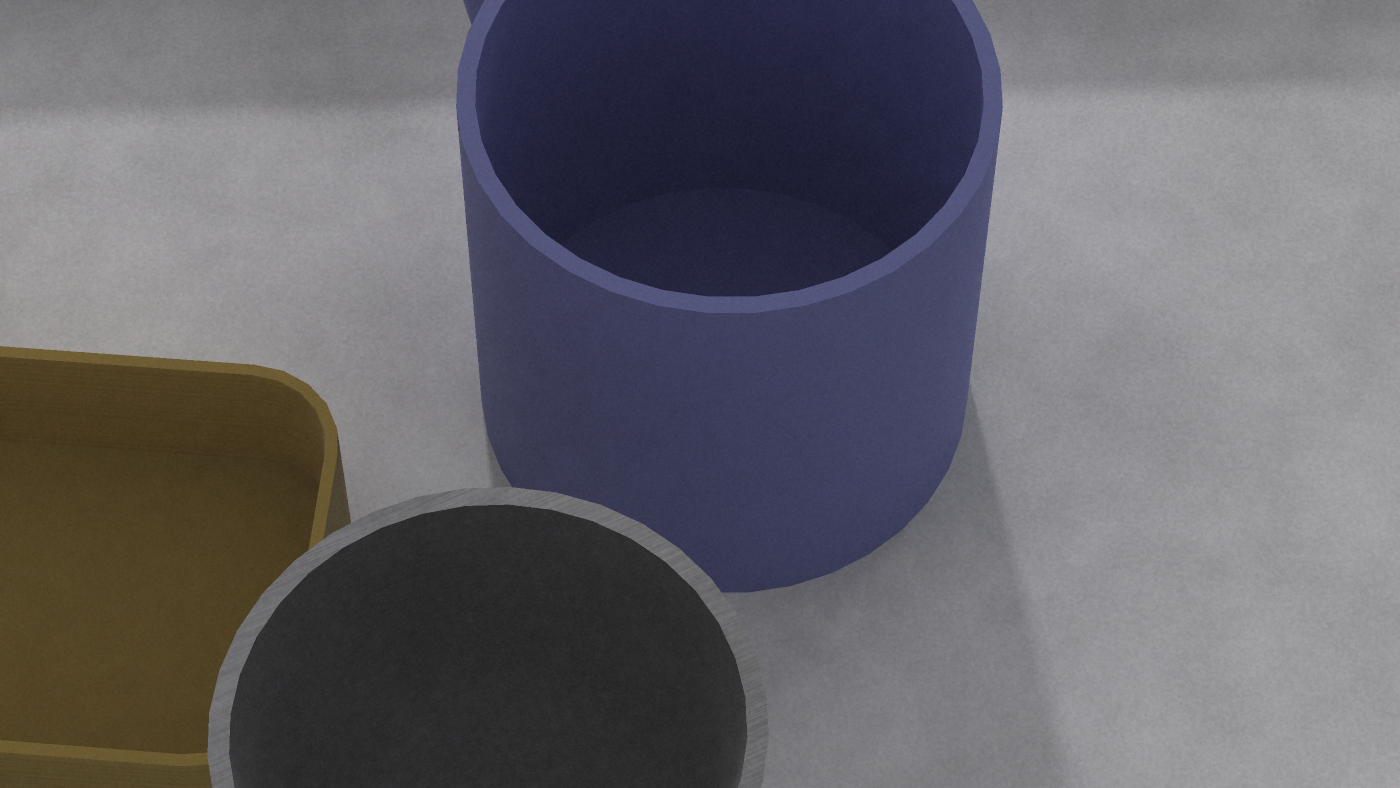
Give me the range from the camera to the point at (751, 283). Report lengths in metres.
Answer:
Its depth is about 0.641 m.
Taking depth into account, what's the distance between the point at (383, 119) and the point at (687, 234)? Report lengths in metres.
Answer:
Roughly 0.064 m in a straight line.
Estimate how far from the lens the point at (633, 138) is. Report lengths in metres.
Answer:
The camera is 0.635 m from the point at (633, 138).
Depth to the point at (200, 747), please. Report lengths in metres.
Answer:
I'd say 0.590 m.
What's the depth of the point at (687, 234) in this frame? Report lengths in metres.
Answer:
Approximately 0.647 m.
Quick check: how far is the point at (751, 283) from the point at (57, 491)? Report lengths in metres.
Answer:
roughly 0.128 m
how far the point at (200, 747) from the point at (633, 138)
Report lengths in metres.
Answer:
Straight line: 0.134 m.
